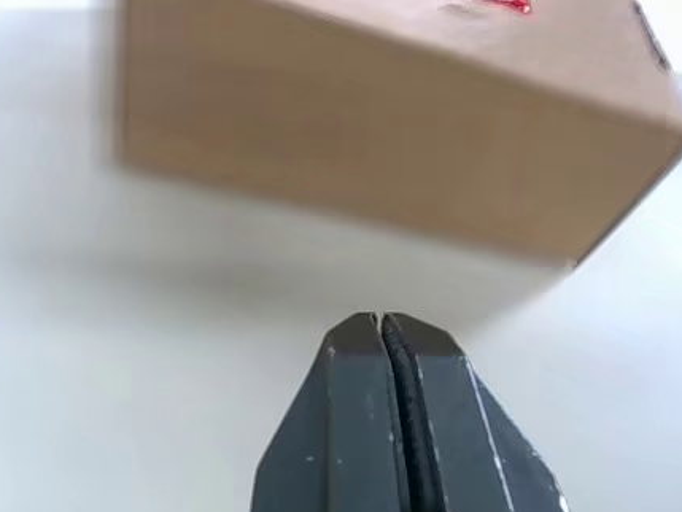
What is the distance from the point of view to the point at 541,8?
190mm

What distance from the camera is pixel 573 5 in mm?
198

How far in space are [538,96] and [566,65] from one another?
0.015 meters

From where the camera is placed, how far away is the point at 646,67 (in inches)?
7.40

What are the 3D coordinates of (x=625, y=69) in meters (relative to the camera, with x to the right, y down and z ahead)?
(0.082, -0.054, 0.184)

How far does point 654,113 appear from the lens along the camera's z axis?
0.570 ft

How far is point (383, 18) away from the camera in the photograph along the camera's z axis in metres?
0.160

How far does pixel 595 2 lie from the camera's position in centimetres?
20.5

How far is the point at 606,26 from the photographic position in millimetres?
197

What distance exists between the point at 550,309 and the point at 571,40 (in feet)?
0.275

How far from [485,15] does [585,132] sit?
4.3cm

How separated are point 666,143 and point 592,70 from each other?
0.029 meters

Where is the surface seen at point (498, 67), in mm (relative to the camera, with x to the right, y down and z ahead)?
(40, -48, 164)

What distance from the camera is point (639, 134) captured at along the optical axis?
0.176 m

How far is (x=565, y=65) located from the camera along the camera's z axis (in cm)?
17.4

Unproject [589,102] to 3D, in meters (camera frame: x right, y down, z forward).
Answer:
(0.066, -0.041, 0.170)
